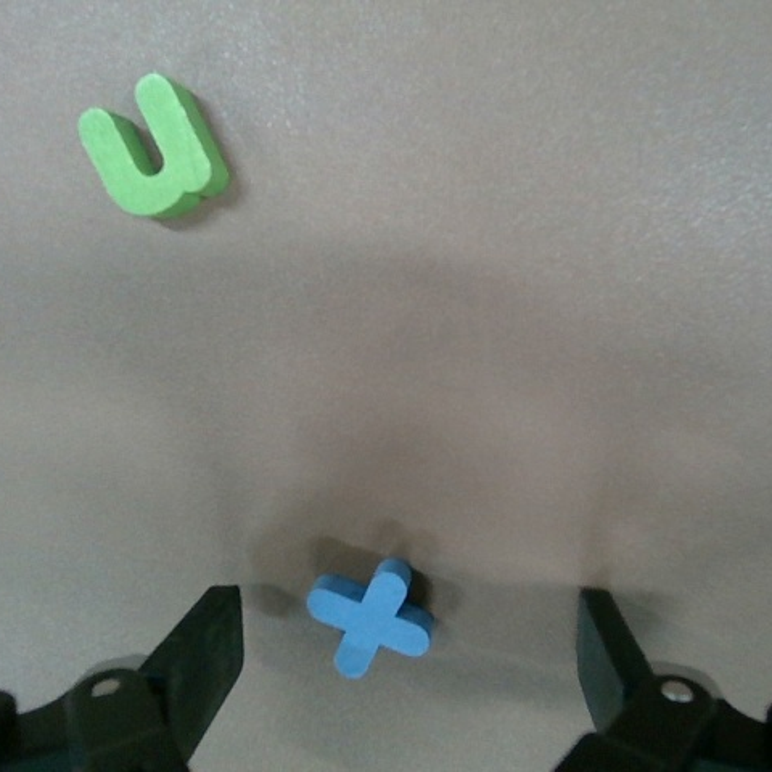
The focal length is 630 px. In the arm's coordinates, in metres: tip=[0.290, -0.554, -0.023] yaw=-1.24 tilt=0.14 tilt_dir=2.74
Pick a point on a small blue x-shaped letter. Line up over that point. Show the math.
Small blue x-shaped letter: pixel (369, 618)
Going straight down, the gripper lands at: (408, 628)
Error right in the picture ≈ -0.005 m
Error up in the picture ≈ 0.016 m
Picture right, in the arm's axes = (cos(yaw), sin(yaw)) = (cos(-1.24), sin(-1.24)) = (0.325, -0.946)
Picture up, in the arm's axes = (-sin(yaw), cos(yaw)) = (0.946, 0.325)
Move = error right * picture right + error up * picture up = -0.005 * (0.325, -0.946) + 0.016 * (0.946, 0.325) = (0.014, 0.010) m
Target = tip + move = (0.290, -0.554) + (0.014, 0.010) = (0.304, -0.544) m
Length of the move = sqrt(0.014^2 + 0.010^2) = 0.017 m
Already lined up (within 0.02 m)? 0.017 < 0.02, so yes
